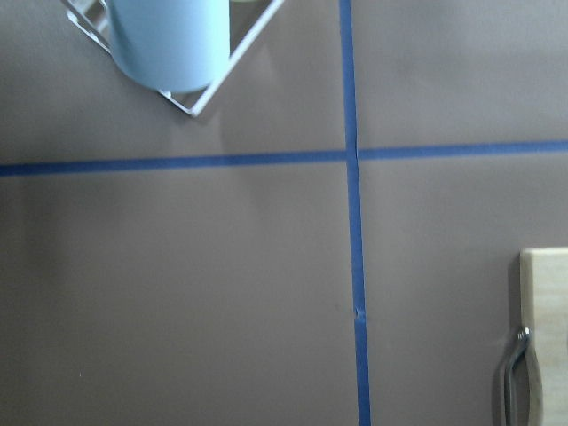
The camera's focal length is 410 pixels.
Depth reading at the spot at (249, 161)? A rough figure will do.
35 centimetres

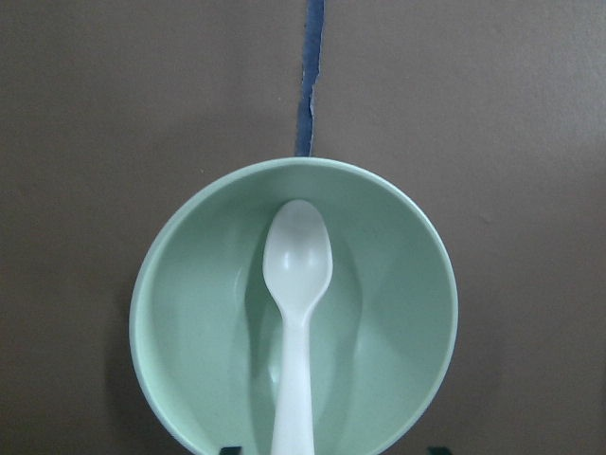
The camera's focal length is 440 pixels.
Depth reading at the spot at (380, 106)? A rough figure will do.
23 centimetres

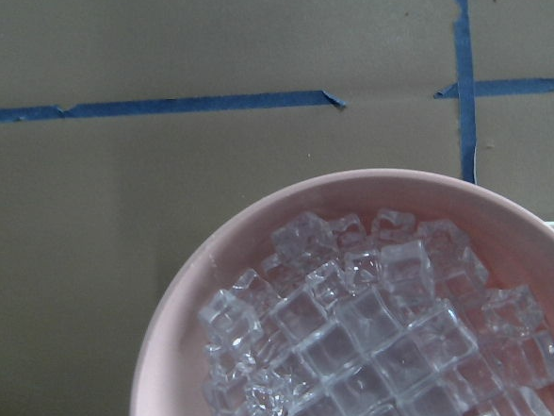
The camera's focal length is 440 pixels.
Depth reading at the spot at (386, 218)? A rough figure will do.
21 centimetres

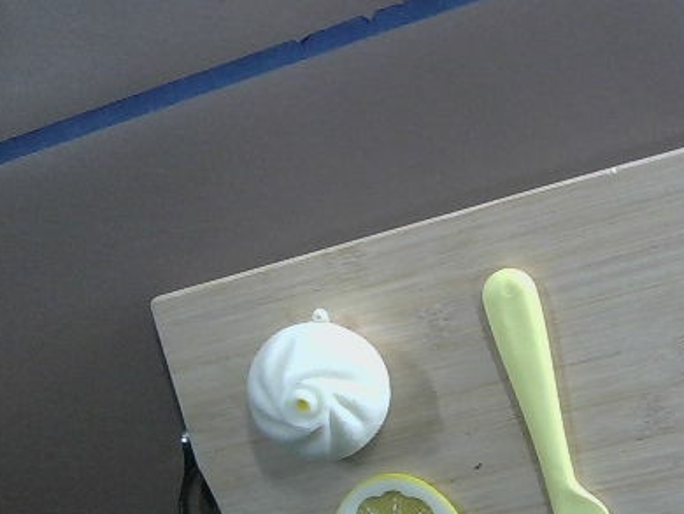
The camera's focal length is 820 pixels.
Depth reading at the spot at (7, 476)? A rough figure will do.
41 centimetres

